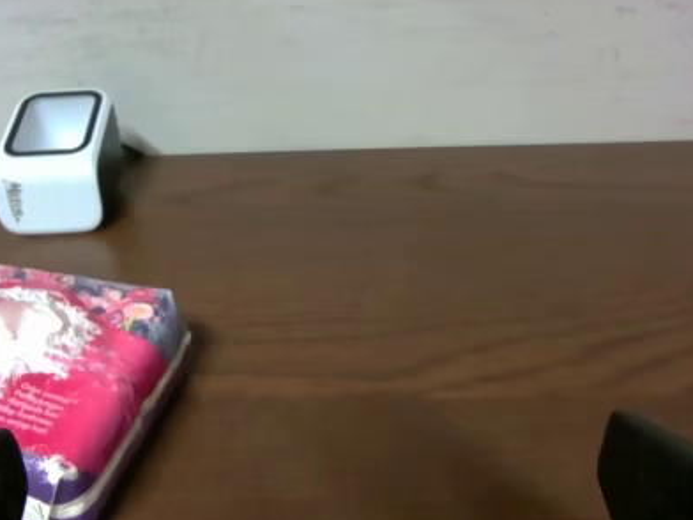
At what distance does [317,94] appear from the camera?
568 mm

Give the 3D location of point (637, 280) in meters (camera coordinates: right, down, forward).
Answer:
(0.201, 0.014, 0.414)

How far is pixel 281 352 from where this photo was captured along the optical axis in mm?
347

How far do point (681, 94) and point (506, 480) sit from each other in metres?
0.484

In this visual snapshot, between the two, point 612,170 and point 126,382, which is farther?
point 612,170

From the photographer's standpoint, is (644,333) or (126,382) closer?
(126,382)

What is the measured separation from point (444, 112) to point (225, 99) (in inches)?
8.64

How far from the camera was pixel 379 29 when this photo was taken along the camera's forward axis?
1.764 ft

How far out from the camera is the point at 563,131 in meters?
0.604

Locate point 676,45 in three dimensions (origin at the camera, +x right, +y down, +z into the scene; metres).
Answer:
(0.308, -0.202, 0.563)

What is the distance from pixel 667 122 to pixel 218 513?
577 mm

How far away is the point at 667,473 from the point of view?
0.082 meters

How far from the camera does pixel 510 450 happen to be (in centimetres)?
29.1

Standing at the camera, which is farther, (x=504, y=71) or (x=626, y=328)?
(x=504, y=71)

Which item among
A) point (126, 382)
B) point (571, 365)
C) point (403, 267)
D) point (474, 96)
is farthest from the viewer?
point (474, 96)

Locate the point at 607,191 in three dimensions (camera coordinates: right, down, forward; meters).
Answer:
(0.228, -0.060, 0.525)

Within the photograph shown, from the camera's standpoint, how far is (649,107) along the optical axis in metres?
0.596

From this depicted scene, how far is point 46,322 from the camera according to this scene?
0.259 metres

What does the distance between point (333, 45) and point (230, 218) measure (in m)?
0.197

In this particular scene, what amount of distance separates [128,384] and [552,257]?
0.318 metres

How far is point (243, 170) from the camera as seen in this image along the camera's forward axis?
56.2 cm

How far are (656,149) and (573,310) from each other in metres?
0.310

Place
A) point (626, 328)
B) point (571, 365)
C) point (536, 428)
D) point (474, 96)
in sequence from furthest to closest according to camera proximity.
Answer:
point (474, 96) → point (626, 328) → point (571, 365) → point (536, 428)
